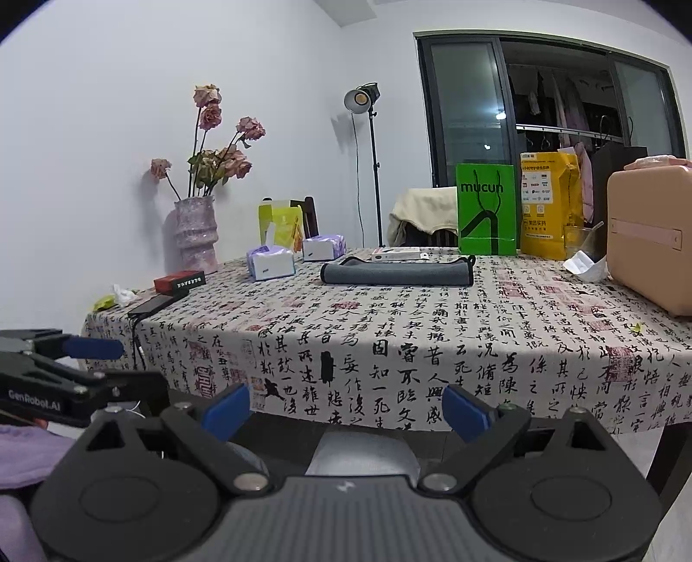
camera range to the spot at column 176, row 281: 0.691 m
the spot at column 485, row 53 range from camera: 1.711 m
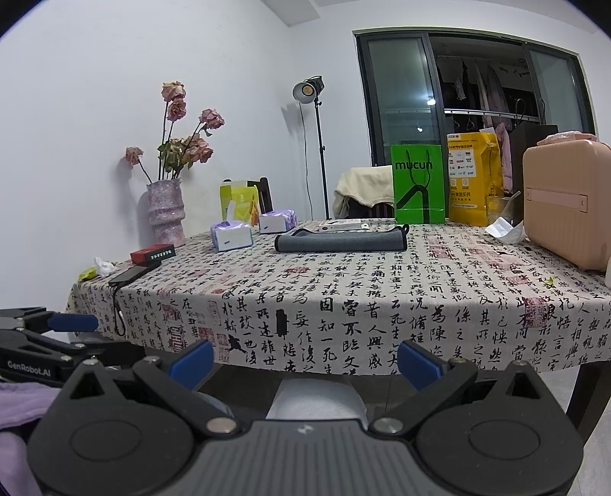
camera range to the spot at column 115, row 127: 0.702 m
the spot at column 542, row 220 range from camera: 0.453 m
